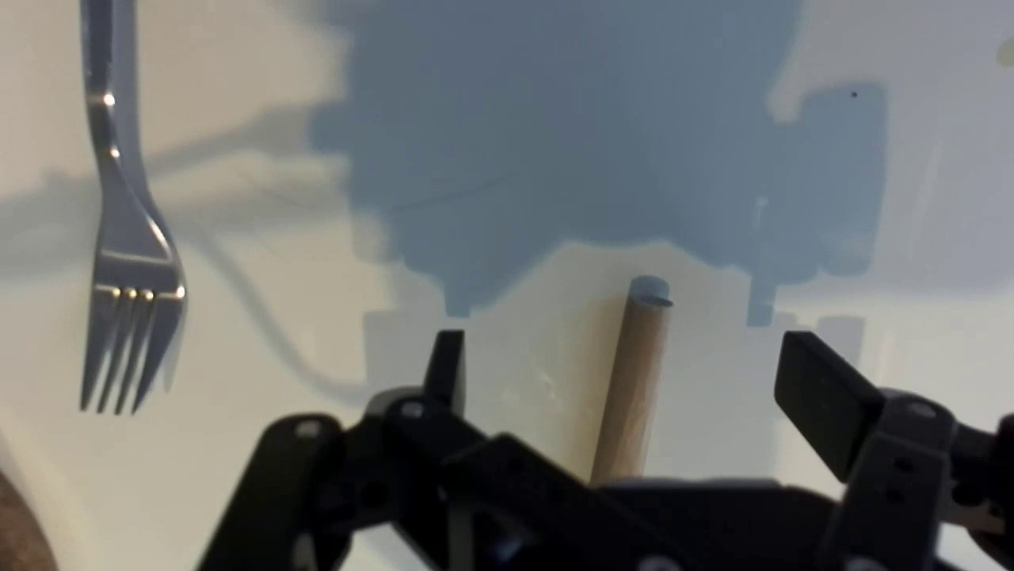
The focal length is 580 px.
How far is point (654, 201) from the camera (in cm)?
17.1
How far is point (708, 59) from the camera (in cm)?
16.1
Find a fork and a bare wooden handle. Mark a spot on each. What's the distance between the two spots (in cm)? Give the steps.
Fork: pixel (135, 270), depth ~ 17.6 cm
Bare wooden handle: pixel (633, 373), depth ~ 17.9 cm
Offset in the image plane ~ 15.4 cm
Depth offset = 17.9 - 17.6 = 0.3 cm
Total distance = sqrt(offset in the image plane**2 + depth offset**2) = sqrt(15.4**2 + 0.3**2) = 15.4 cm
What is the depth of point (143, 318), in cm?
17.8
